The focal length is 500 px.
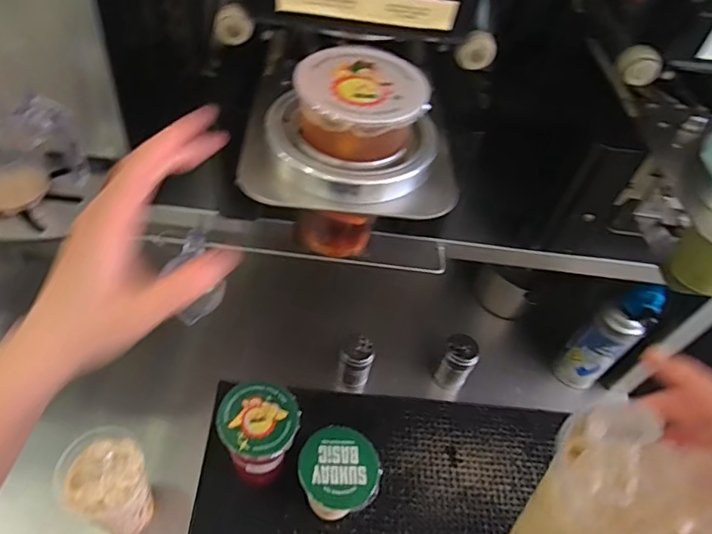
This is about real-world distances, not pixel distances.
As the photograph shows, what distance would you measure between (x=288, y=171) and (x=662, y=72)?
13.02 inches

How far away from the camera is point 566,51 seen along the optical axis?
2.208 feet

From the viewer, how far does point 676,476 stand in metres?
0.265

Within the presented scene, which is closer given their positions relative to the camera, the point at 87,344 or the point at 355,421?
the point at 87,344

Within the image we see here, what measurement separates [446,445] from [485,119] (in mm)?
496

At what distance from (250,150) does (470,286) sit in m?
0.659

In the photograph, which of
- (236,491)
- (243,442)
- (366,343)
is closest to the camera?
(243,442)

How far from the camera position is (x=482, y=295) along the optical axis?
3.130 feet

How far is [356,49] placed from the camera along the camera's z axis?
14.82 inches

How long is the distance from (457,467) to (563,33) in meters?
0.607

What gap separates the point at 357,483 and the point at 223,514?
196 mm

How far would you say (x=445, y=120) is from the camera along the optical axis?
80.6cm

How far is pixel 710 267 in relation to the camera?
47.9cm

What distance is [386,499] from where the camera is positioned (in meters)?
0.697

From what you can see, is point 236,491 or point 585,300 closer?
point 236,491

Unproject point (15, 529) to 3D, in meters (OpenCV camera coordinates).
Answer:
(-0.936, 0.720, 1.291)

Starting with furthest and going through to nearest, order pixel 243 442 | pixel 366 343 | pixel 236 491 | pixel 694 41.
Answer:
pixel 366 343 → pixel 236 491 → pixel 243 442 → pixel 694 41

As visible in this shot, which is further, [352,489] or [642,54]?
[352,489]

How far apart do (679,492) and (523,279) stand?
2.051 ft

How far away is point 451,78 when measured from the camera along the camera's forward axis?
2.553 ft

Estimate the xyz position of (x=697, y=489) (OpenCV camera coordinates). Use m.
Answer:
(0.161, 0.105, 0.256)

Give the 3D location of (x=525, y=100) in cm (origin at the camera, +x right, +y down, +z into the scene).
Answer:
(23.9, -23.9, 73.6)

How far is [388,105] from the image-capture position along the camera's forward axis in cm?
33.9
